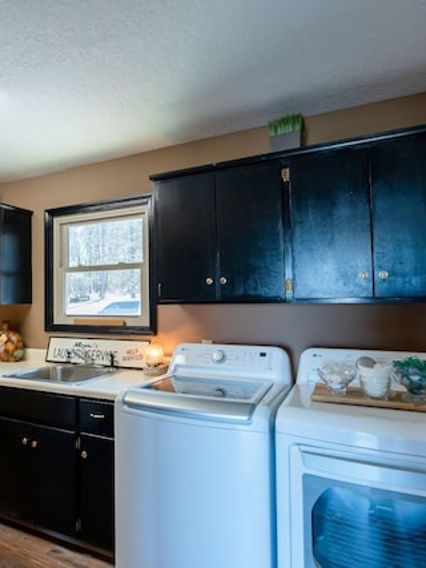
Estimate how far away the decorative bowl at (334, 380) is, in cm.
163.8
